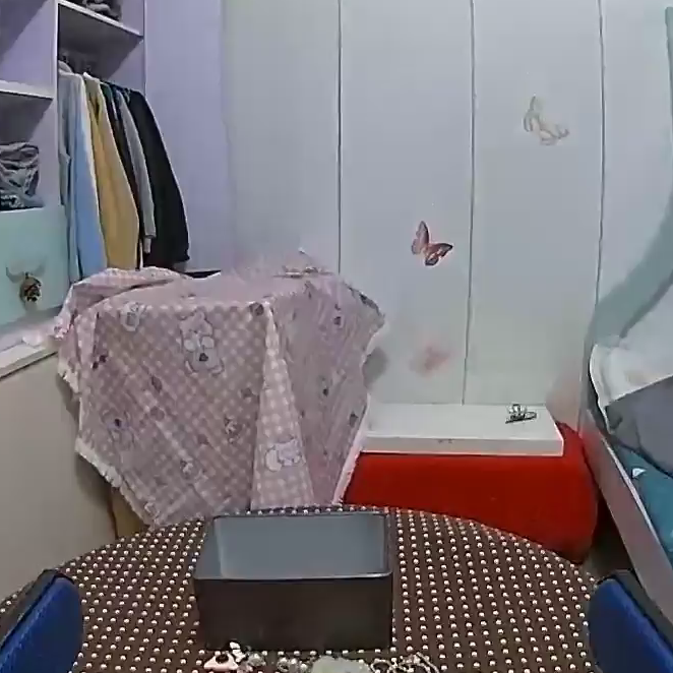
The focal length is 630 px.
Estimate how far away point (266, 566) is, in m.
0.44
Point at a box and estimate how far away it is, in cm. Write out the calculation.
Position in the image: (274, 580)
Edges: (194, 580), (392, 580)
Size in pixels = 392 - 194 = 198 px
Physical size ≈ 13.7 cm
Distance = focal length × physical size / size in pixels = 630 × 13.7 / 198 = 43.6 cm
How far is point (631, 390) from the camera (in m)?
1.60
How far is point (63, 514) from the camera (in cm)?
125.7
